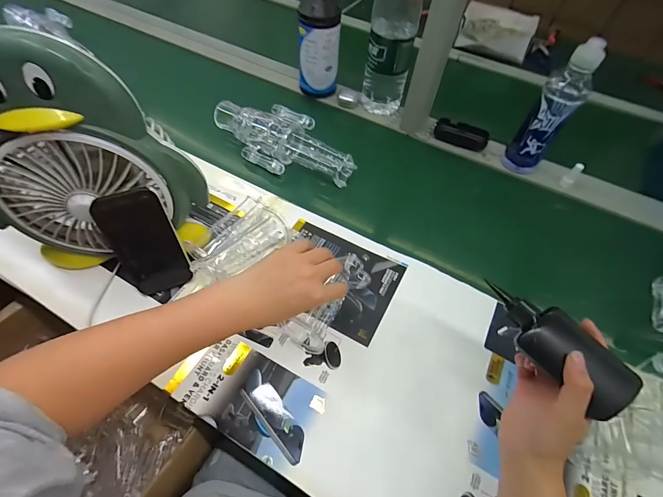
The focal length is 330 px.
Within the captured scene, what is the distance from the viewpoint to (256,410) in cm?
40.5

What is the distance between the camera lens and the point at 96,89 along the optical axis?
0.34 metres

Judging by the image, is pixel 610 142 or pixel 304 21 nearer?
pixel 304 21

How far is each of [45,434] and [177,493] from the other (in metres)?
0.31

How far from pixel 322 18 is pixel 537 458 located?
0.75 metres

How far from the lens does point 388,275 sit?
0.52 m

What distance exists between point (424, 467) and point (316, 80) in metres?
0.73

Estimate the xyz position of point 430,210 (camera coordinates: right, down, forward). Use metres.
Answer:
(0.250, -0.097, 0.845)

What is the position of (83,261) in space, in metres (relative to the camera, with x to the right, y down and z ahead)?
(-0.358, 0.019, 0.483)

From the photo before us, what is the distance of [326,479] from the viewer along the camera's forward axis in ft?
1.21

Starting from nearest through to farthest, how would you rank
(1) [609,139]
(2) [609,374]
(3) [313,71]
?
(2) [609,374] < (3) [313,71] < (1) [609,139]

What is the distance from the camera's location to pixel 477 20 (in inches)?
39.48

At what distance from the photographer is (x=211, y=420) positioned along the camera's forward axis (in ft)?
1.30

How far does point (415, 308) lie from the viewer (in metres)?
0.49

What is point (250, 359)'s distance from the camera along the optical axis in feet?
1.44

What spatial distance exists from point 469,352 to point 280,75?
733mm

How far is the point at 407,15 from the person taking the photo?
0.62 meters

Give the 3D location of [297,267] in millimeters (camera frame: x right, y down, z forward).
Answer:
(-37, 21, 355)

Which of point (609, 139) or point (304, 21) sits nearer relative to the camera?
point (304, 21)

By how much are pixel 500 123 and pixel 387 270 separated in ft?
1.59

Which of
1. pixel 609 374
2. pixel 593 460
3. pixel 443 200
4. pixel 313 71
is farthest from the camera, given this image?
pixel 443 200

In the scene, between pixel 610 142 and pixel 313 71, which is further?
pixel 610 142

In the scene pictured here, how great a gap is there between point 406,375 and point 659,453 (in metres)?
0.28
